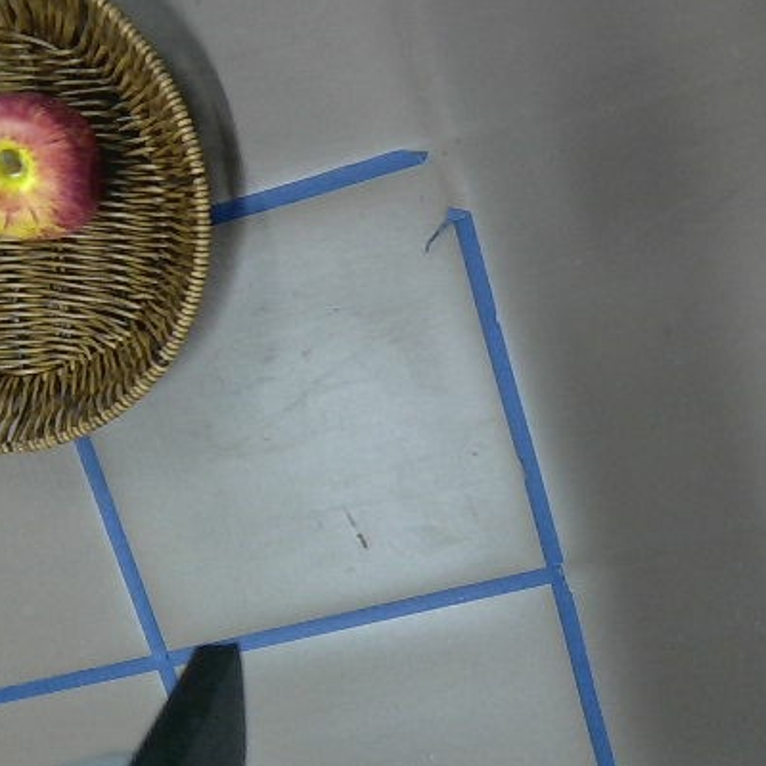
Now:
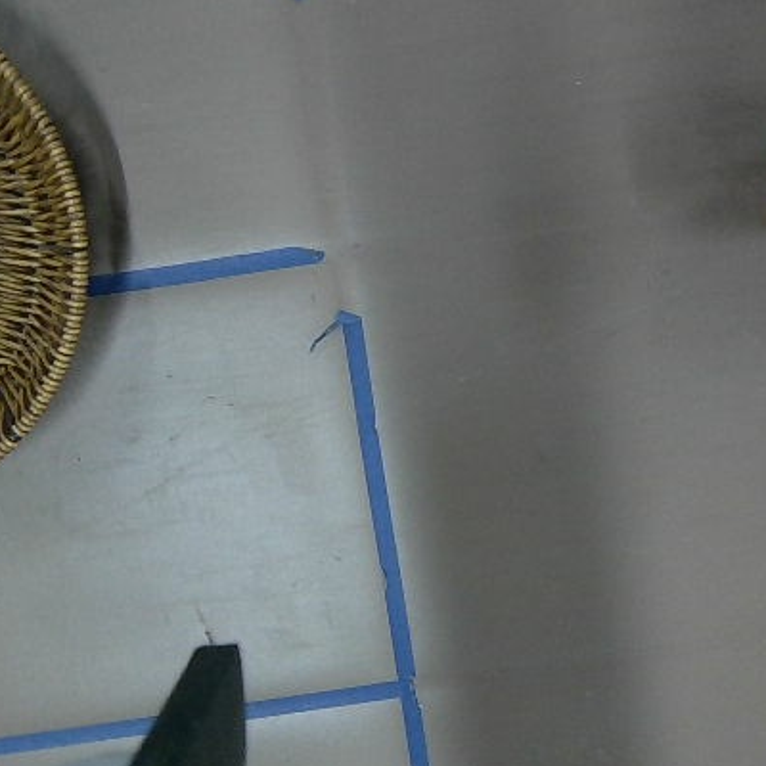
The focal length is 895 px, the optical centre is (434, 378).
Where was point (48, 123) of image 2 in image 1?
[154, 57]
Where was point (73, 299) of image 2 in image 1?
[199, 224]
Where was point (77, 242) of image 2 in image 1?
[195, 168]
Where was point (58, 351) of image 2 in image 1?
[191, 276]
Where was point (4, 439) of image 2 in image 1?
[154, 365]
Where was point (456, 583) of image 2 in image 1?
[594, 466]
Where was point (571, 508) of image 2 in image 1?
[703, 380]
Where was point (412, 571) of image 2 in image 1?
[549, 458]
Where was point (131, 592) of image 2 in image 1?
[284, 503]
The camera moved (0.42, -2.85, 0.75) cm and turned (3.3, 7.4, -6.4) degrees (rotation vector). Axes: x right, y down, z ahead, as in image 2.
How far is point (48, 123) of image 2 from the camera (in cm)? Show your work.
In image 1: (154, 57)
Lens distortion: small
With the camera's turn undone = (154, 57) rotated by (-3.3, -7.4, 6.4) degrees = (65, 64)
Shift in y = 64 - 123 = -59 px
Pixels from centre = 64 - 378 = -314 px
Depth = (focal length * move down - pixels from centre * move ahead) / shift = (895 * (-2.85) - (-314) * 0.75) / (-59) = (-2550.75 - (-235.5)) / (-59) = -2315.25 / (-59) = 39.2 cm
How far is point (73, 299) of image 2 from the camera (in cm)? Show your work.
In image 1: (199, 224)
Lens distortion: small
With the camera's turn undone = (199, 224) rotated by (-3.3, -7.4, 6.4) degrees = (90, 239)
Shift in y = 239 - 299 = -60 px
Pixels from centre = 239 - 378 = -139 px
Depth = (focal length * move down - pixels from centre * move ahead) / shift = (895 * (-2.85) - (-139) * 0.75) / (-60) = (-2550.75 - (-104.25)) / (-60) = -2446.5 / (-60) = 40.8 cm
